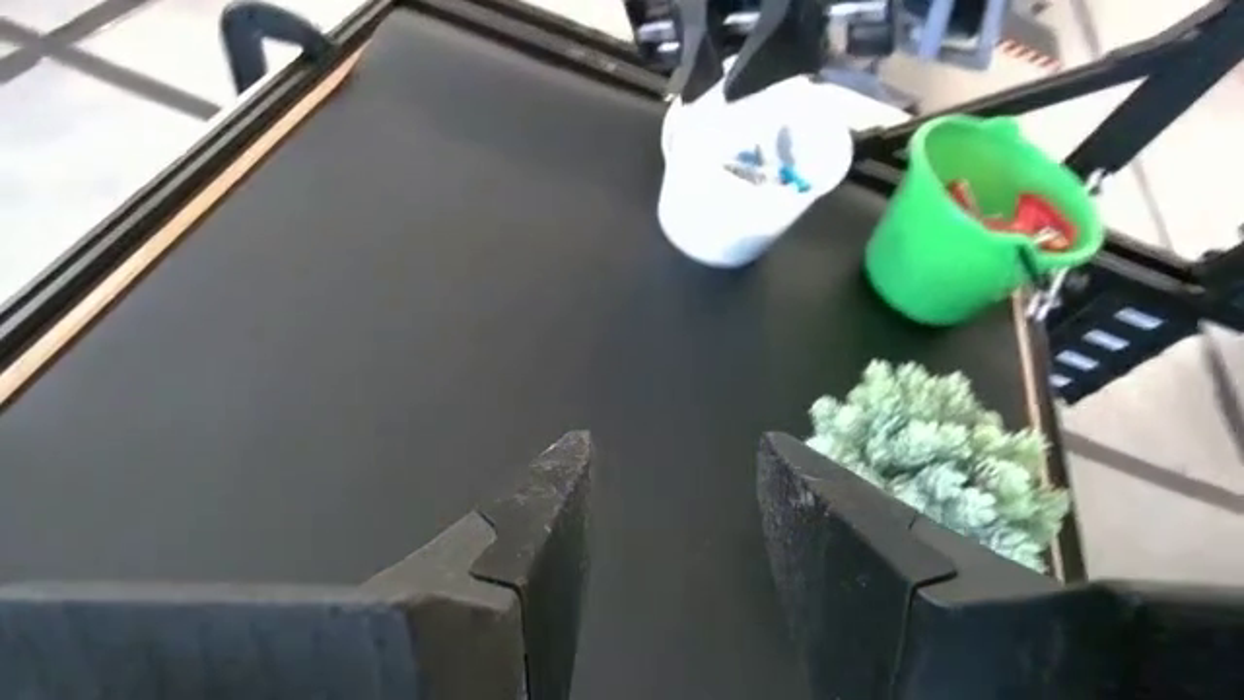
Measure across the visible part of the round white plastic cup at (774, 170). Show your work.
Physical size ≈ 14.9 cm
Edges: (664, 181), (850, 164)
Size in pixels = √((850 − 664)² + (181 − 164)²) = 187 px
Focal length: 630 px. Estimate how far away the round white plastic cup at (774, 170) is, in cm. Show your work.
Depth = focal length × physical size ÷ size in pixels = 630 × 14.9 ÷ 187 = 50.2 cm
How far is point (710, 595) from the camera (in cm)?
40.3
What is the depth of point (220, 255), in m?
0.458
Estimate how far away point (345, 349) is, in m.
0.440
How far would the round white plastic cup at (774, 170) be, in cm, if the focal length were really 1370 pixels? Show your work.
Depth = focal length × physical size ÷ size in pixels = 1370 × 14.9 ÷ 187 = 109.2 cm
